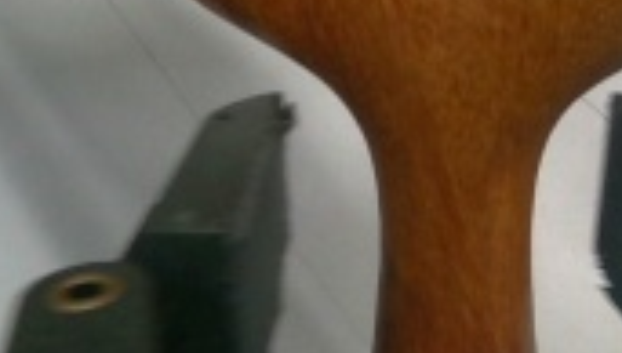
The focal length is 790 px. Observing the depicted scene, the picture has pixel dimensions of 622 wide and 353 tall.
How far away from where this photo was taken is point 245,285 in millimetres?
78

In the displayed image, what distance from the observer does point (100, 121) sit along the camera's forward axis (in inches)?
9.20

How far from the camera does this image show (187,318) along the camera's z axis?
77mm

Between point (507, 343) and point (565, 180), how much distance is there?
12.5 centimetres

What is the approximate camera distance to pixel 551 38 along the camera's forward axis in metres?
0.07

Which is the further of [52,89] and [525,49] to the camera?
[52,89]

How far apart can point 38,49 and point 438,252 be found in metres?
0.19

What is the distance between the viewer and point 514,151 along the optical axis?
7.7cm

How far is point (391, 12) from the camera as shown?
0.240ft

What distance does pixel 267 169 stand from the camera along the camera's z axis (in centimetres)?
8.9

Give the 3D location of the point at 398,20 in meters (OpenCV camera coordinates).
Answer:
(0.008, -0.015, 0.073)

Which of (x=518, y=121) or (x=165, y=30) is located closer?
(x=518, y=121)

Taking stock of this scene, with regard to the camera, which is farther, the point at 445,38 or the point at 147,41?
the point at 147,41

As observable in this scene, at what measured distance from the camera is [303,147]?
0.22 metres

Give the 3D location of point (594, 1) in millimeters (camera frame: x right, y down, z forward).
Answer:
(27, -16, 71)

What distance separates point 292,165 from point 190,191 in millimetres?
137

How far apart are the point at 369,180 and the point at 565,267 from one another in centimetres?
5.6

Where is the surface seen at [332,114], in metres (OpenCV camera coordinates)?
(0.007, -0.018, 0.228)

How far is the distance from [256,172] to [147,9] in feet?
0.60

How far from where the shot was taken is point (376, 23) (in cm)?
7.4
